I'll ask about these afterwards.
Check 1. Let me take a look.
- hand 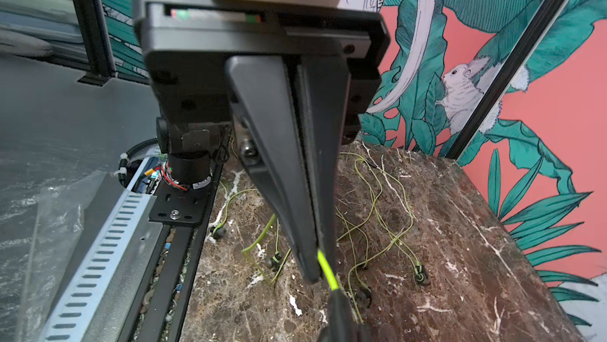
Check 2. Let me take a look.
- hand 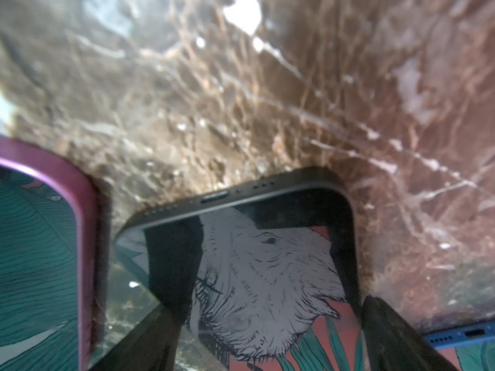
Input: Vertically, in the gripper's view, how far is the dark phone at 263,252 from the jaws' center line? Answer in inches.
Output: Up 1.6 inches.
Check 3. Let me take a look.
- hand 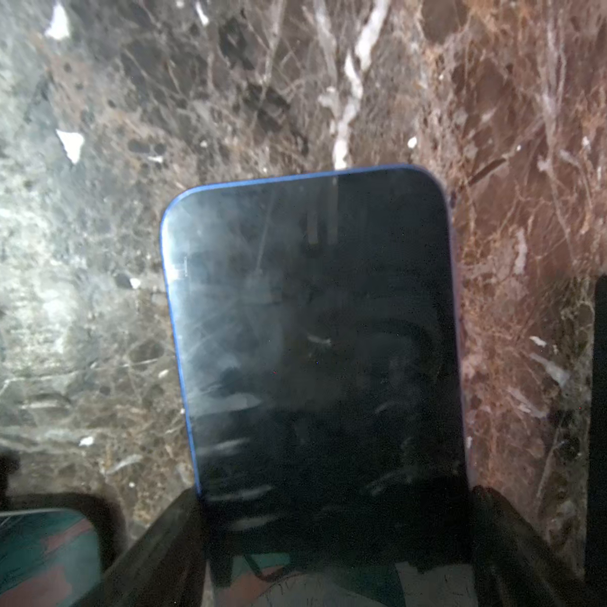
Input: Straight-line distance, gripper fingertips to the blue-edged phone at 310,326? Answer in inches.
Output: Around 1.9 inches.
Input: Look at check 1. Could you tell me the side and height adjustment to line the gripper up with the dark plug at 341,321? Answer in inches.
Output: Left 0.0 inches, up 0.6 inches.
